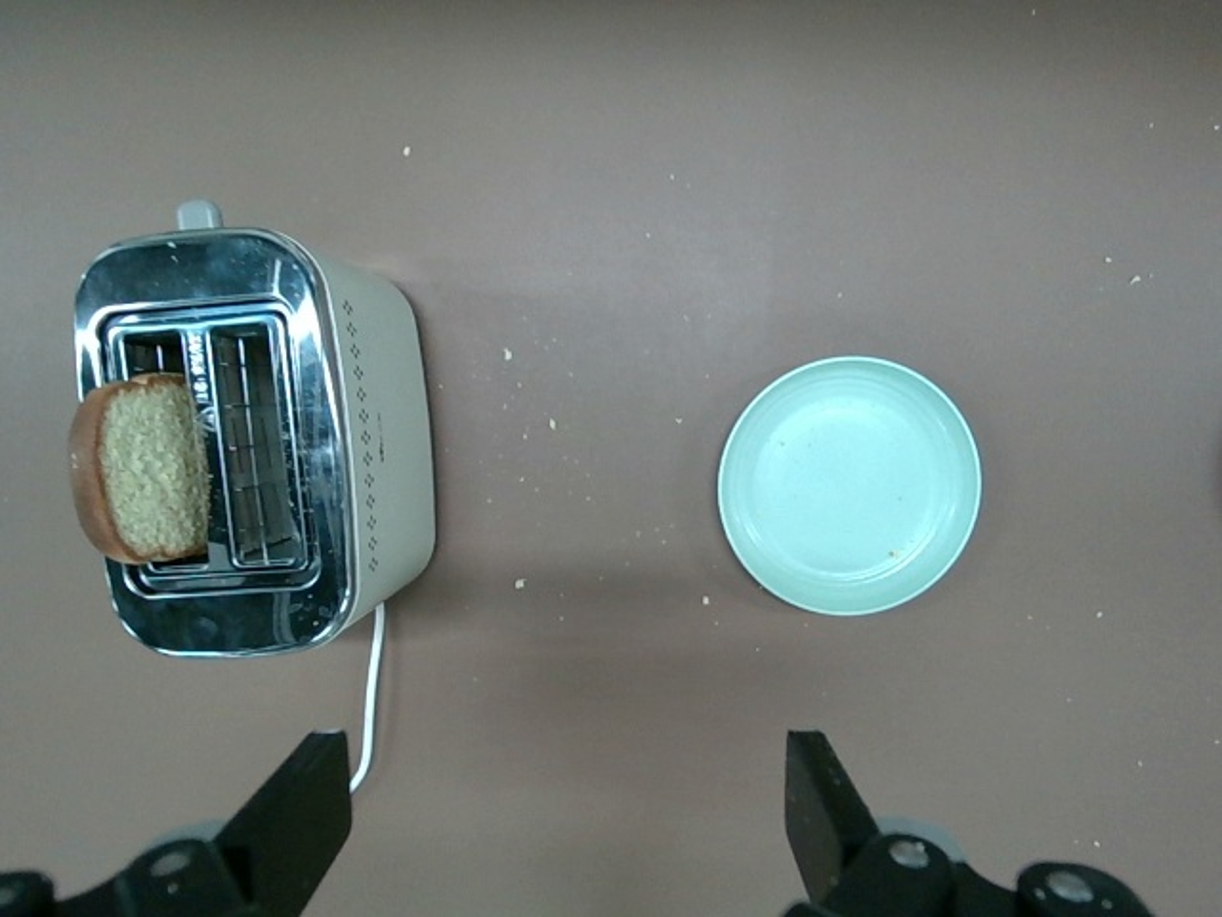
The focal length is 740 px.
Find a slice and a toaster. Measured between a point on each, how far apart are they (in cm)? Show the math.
Slice: at (134, 440), depth ≈ 39.7 cm
Toaster: at (294, 344), depth ≈ 41.1 cm
Offset in the image plane ≈ 9.7 cm
Depth offset = 41.1 - 39.7 = 1.4 cm
Straight-line distance = sqrt(offset in the image plane^2 + depth offset^2) = sqrt(9.7^2 + 1.4^2) = 9.8 cm
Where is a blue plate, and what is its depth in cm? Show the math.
Location: (850, 463)
Opposite edges: (718, 486), (980, 486)
Span in pixels = 980 - 718 = 262 px
Actual span ≈ 19.7 cm
Distance = focal length * actual span / span in pixels = 740 * 19.7 / 262 = 55.6 cm
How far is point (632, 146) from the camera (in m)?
0.565
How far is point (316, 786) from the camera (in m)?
0.134
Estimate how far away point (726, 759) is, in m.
0.606
